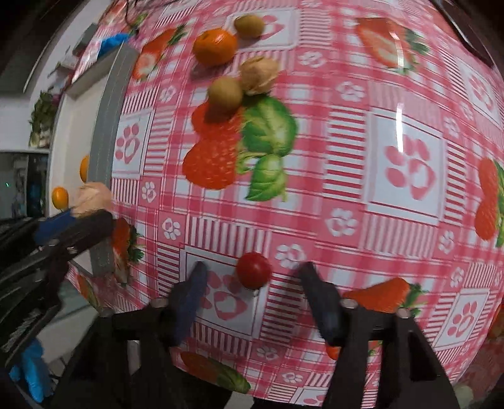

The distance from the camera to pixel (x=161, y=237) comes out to 15.8 cm.
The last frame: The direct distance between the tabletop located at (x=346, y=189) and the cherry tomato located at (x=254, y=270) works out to 7.9 cm.
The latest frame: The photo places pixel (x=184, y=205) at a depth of 14.8 cm.
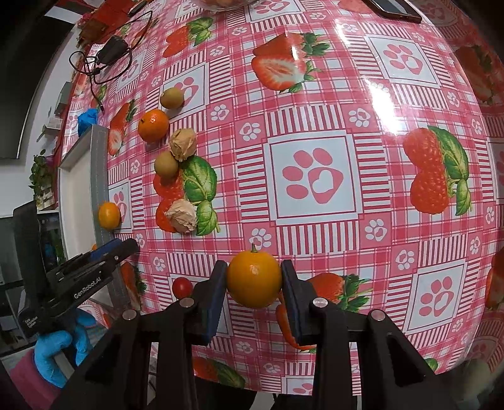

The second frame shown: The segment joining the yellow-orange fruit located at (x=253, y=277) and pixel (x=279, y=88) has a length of 16.0 cm.
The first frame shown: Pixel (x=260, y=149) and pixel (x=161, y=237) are 11.2 cm apart.
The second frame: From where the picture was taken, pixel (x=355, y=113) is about 13.2 cm away.
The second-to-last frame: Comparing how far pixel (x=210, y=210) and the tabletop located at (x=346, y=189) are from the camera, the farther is pixel (x=210, y=210).
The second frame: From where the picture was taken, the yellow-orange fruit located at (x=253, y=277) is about 10.3 cm away.
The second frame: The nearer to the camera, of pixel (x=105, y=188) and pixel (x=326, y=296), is pixel (x=326, y=296).
